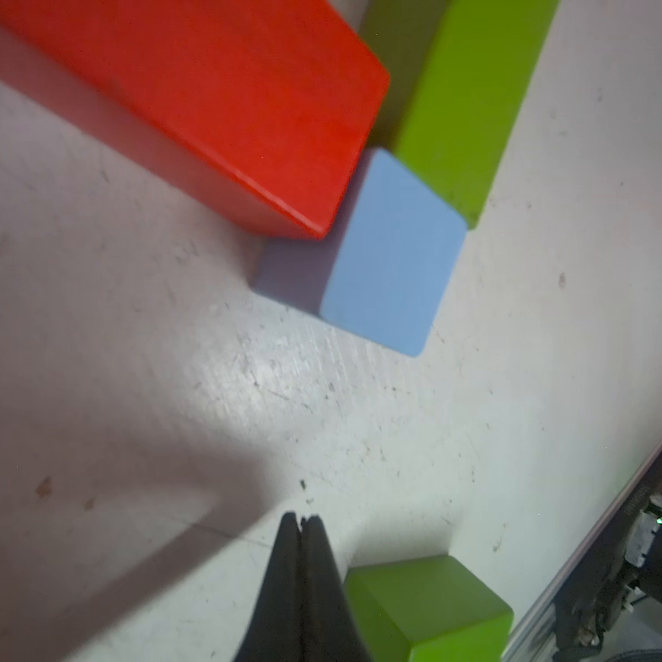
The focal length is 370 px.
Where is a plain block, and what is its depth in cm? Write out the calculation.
Position in the image: (369, 279)
Endpoints: (333, 324), (401, 165)
Span in pixels = sqrt((401 - 333)^2 + (324 - 165)^2) = 173 px
Physical span: about 3.0 cm
Depth = focal length * physical span / span in pixels = 370 * 3.0 / 173 = 6.4 cm
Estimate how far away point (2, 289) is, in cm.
6.3
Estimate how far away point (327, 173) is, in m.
0.063
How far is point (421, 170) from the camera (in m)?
0.070
